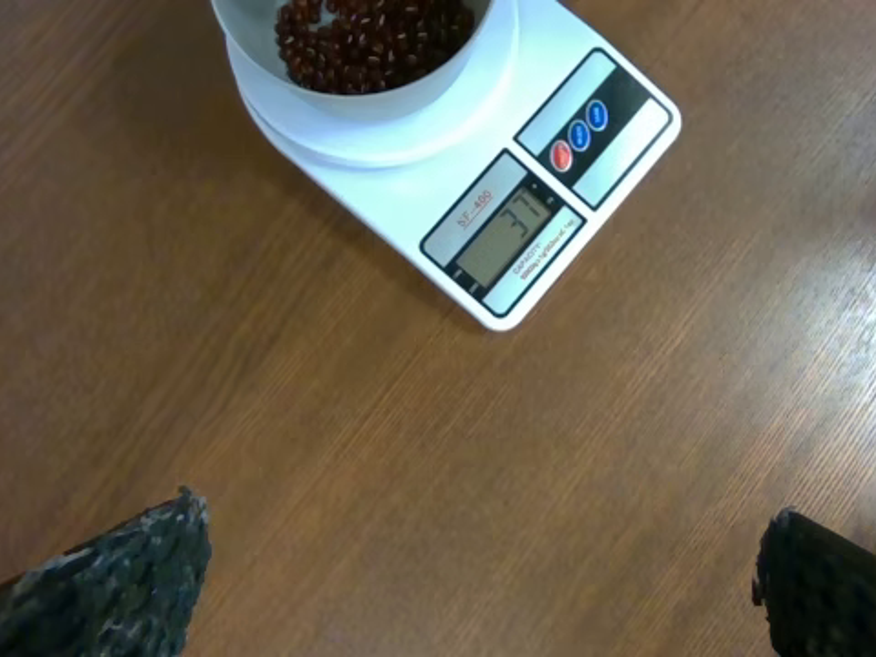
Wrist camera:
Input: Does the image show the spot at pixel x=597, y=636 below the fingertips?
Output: Yes.
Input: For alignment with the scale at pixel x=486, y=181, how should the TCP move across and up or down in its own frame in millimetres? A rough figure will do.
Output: 4 millimeters left / 8 millimeters up.
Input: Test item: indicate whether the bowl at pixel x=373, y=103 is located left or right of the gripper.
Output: Left.
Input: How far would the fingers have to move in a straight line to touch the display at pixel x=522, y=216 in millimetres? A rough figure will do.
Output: 222 millimeters.
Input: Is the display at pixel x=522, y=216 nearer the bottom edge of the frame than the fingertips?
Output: No.
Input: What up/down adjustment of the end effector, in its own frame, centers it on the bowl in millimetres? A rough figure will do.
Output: 49 millimeters up.
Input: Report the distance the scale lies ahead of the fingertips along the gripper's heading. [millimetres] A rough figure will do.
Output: 228 millimeters.
